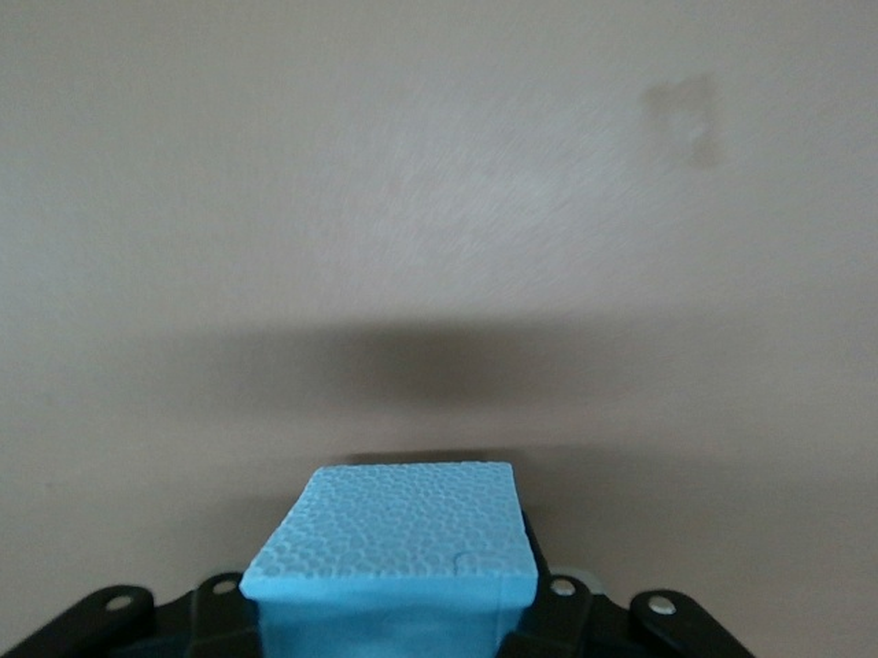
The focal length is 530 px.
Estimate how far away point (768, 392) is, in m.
0.17
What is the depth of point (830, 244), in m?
0.17
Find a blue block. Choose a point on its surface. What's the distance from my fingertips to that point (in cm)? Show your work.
Where the fingertips would meet: at (409, 535), depth: about 16.4 cm
Blue block: at (404, 561), depth: about 11.4 cm
Forward = object depth - fingertip depth = 11.4 - 16.4 = -5.0 cm
Right of the fingertips: about 0.2 cm
Down from the fingertips: about -1.4 cm
Distance = sqrt(forward^2 + right^2 + down^2) = sqrt((-5.0)^2 + 0.2^2 + (-1.4)^2) = 5.2 cm
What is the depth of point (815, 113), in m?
0.16
